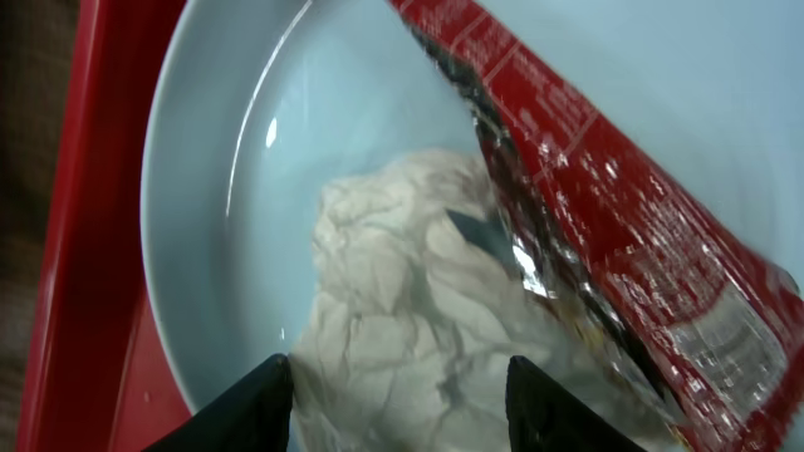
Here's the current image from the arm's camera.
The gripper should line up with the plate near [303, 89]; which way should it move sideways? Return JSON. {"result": "left"}
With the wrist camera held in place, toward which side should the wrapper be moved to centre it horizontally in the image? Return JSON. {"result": "left"}
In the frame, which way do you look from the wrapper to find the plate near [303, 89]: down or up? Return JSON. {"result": "up"}
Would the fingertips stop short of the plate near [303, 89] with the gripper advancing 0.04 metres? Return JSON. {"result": false}
